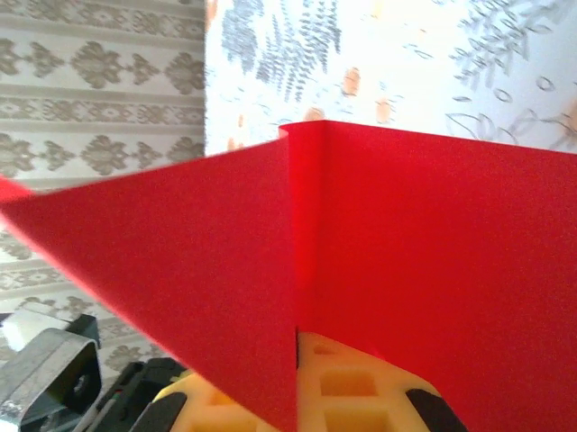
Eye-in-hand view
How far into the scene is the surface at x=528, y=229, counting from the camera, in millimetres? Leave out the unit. 122
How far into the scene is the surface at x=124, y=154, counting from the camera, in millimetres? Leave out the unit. 605
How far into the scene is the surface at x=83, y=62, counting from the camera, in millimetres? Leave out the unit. 539
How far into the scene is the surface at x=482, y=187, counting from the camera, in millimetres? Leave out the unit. 128
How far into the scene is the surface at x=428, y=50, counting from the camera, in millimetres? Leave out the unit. 171
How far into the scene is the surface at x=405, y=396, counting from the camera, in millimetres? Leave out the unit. 60
